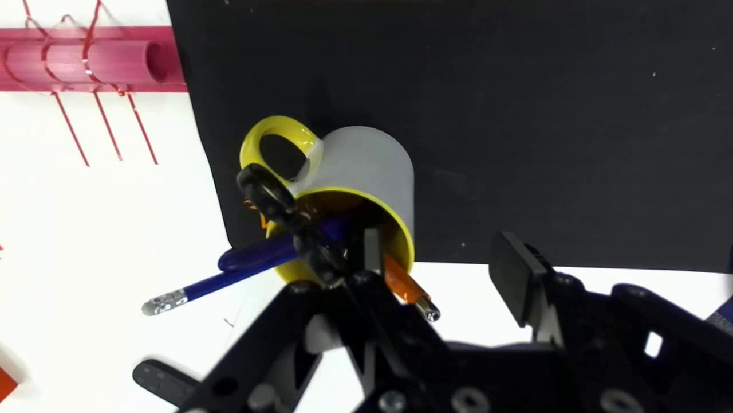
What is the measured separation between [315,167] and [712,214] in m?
0.283

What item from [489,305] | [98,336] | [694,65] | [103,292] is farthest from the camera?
[98,336]

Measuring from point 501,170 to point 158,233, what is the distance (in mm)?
294

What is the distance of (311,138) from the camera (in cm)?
26.8

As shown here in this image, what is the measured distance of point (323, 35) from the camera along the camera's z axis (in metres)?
0.253

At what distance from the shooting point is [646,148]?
26.4 centimetres

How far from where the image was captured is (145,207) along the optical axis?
0.339 meters

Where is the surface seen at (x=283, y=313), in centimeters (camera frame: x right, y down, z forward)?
(-2.1, 2.9, 10.7)

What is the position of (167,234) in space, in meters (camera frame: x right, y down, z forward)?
(-0.172, 0.026, 0.350)

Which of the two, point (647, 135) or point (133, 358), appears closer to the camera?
point (647, 135)

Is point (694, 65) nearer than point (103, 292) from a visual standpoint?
Yes

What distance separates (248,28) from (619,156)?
0.866 ft

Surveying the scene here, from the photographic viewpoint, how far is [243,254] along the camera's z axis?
0.645ft

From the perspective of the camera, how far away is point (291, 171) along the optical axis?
303 mm

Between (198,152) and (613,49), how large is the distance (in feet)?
0.965

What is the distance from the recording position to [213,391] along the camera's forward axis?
0.082 m

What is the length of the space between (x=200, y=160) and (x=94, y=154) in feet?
0.299

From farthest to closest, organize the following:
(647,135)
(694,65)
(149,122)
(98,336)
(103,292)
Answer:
(98,336) → (103,292) → (149,122) → (647,135) → (694,65)

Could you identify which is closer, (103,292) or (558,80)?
(558,80)

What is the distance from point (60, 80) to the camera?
269mm

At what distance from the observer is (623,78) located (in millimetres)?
246

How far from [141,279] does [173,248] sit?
58 mm

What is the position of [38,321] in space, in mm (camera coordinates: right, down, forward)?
(-350, 125, 426)
